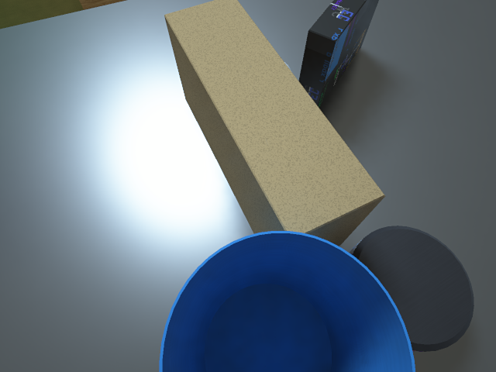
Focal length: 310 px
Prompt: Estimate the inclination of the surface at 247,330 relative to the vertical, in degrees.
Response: approx. 90°

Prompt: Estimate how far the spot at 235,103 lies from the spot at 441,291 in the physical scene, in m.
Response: approx. 0.189 m

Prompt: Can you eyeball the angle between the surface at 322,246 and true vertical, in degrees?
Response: approx. 0°

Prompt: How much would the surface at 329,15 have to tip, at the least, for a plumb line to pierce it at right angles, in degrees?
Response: approx. 0°

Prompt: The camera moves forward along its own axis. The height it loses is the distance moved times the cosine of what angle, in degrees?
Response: approx. 27°

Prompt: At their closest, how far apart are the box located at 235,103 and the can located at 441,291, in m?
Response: approx. 0.009 m

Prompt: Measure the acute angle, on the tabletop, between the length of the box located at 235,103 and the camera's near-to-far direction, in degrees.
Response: approx. 26°

